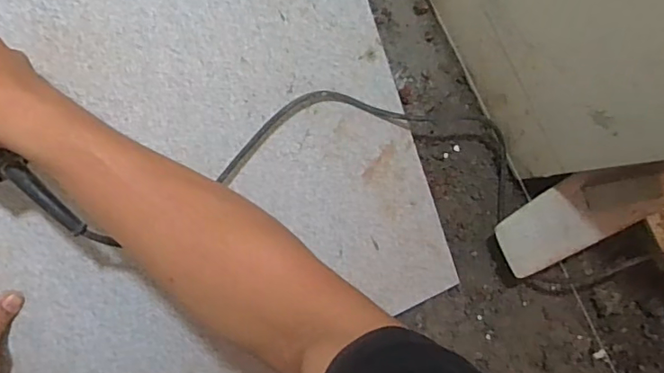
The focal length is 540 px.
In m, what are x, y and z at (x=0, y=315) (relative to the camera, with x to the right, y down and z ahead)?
(-0.295, 0.115, 0.469)

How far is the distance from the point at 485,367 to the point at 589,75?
362 millimetres

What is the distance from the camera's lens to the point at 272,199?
0.57m

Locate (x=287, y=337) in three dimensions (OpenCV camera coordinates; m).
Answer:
(-0.028, 0.094, 0.328)

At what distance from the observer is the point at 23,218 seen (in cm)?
49.1

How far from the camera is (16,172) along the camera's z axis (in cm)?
41.1

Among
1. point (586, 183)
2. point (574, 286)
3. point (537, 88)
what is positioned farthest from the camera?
point (574, 286)

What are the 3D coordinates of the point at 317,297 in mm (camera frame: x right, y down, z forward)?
(-9, 67, 319)

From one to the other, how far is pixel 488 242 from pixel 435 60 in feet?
0.75

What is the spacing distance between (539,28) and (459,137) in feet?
0.59

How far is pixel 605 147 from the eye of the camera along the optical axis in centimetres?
50.3

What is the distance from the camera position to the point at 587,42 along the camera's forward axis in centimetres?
46.3

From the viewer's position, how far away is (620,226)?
2.117 ft

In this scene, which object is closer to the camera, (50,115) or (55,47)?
(50,115)

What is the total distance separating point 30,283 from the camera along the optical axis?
1.613ft

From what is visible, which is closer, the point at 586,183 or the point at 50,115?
the point at 50,115

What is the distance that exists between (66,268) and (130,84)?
18.6 centimetres

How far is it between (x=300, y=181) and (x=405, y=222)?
0.14 metres

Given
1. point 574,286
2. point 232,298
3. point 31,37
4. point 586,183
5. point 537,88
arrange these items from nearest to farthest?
point 232,298 → point 31,37 → point 537,88 → point 586,183 → point 574,286

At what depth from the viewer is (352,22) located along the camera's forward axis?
608mm

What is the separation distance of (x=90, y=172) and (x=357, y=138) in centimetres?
32.1

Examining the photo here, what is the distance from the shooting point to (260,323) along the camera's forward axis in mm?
331

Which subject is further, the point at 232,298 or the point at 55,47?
the point at 55,47
